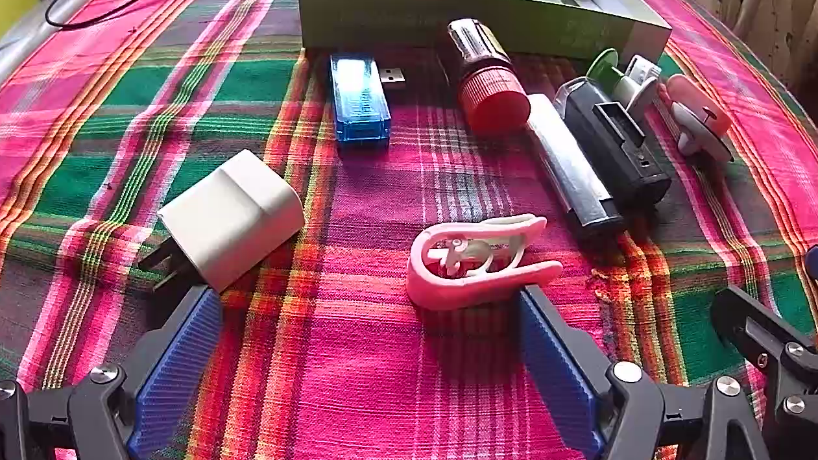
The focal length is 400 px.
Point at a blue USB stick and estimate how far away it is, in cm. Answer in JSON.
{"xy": [359, 108], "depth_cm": 15.9}
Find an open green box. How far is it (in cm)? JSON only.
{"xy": [468, 8], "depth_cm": 19.7}
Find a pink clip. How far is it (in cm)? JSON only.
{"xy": [478, 263], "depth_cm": 11.5}
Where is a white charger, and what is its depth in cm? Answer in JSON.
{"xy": [235, 221], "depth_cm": 11.9}
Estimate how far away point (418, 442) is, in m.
0.091
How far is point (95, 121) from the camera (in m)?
0.181
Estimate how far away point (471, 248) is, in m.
0.117
